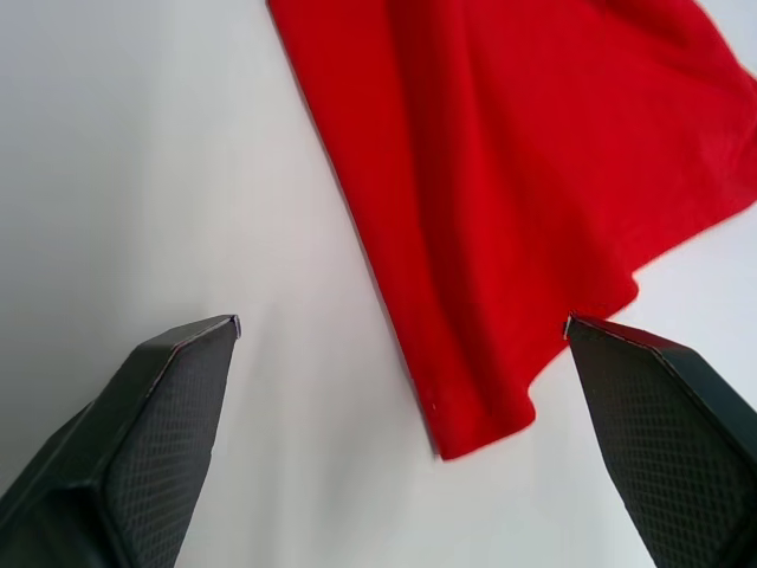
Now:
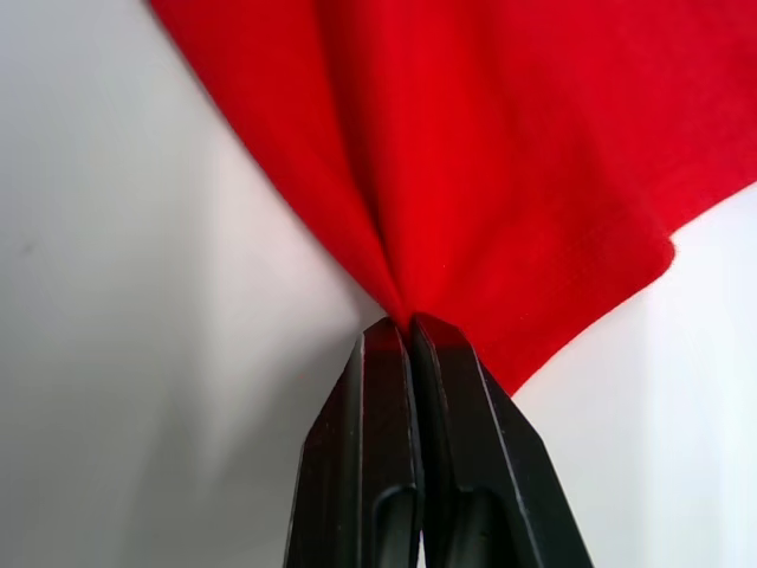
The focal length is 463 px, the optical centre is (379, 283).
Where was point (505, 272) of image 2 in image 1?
[514, 309]
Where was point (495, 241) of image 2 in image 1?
[507, 287]
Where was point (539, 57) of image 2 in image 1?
[538, 154]
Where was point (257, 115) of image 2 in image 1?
[347, 195]
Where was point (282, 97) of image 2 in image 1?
[364, 183]
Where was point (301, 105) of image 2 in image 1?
[376, 189]
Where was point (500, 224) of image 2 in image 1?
[511, 274]
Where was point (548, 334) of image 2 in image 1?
[543, 353]
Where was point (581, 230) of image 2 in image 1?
[566, 279]
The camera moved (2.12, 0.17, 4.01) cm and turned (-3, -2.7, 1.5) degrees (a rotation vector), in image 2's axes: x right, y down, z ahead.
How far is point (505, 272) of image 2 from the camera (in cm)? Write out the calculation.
In image 1: (514, 309)
Lens distortion: small
Without the rotation = (514, 309) rotated by (3, 2.7, -1.5) degrees = (538, 281)
Shift in x = 538 − 505 = 33 px
Pixels from centre = 538 − 379 = 159 px
Depth = (focal length × move right − pixels from centre × move ahead) ÷ shift = (463 × 2.12 − 159 × 4.01) ÷ 33 = (981.56 − 637.59) ÷ 33 = 343.97 ÷ 33 = 10.4 cm
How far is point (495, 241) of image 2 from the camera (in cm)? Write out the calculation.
In image 1: (507, 287)
Lens distortion: small
Without the rotation = (507, 287) rotated by (3, 2.7, -1.5) degrees = (531, 259)
Shift in x = 531 − 495 = 36 px
Pixels from centre = 531 − 379 = 152 px
Depth = (focal length × move right − pixels from centre × move ahead) ÷ shift = (463 × 2.12 − 152 × 4.01) ÷ 36 = (981.56 − 609.52) ÷ 36 = 372.04 ÷ 36 = 10.3 cm
